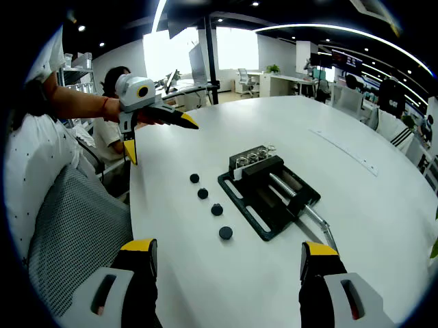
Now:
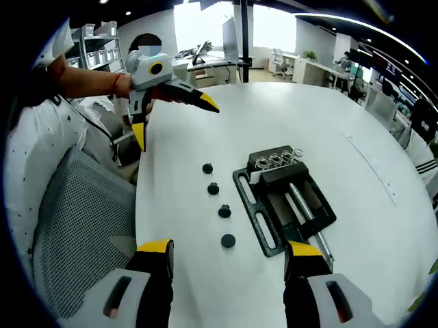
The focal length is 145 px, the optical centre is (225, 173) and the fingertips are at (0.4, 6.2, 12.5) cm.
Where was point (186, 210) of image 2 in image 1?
[181, 215]
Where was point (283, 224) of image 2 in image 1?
[272, 206]
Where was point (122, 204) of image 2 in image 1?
[118, 221]
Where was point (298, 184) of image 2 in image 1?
[277, 173]
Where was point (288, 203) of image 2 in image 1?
[272, 190]
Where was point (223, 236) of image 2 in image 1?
[220, 230]
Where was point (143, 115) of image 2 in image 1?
[132, 134]
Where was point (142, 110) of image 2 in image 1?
[131, 129]
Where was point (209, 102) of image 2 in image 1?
[189, 121]
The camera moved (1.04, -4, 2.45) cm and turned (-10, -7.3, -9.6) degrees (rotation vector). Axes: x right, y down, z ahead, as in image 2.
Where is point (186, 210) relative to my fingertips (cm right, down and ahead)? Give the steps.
Match in image 1: (181, 215)
Lens distortion: small
With the camera's turn undone = (181, 215) rotated by (10, 7.3, 9.6) degrees = (198, 182)
Disparity in y = 182 - 210 = -28 px
Pixels from centre = 182 - 173 = 9 px
Depth = (focal length * move down - pixels from centre * move ahead) / disparity = (145 * (-4) - 9 * 2.45) / (-28) = (-580 - 22.05) / (-28) = -602.05 / (-28) = 21.5 cm
Right of the camera: about -6.1 cm
Down from the camera: about 5.9 cm
Offset = (right, down, depth) - fingertips = (-6.1, 5.9, 21.5) - (0.4, 6.2, 12.5) = (-6.5, -0.3, 9.0) cm
Between the fingers? no
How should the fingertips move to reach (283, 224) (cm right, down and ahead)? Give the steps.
Match in image 1: (272, 206)
Lens distortion: too large to triangulate
Depth: about 17.2 cm
Right of the camera: about 7.6 cm
Down from the camera: about 6.8 cm
Offset = (right, down, depth) - fingertips = (7.6, 6.8, 17.2) - (0.4, 6.2, 12.5) = (7.2, 0.6, 4.7) cm
Between the fingers? no
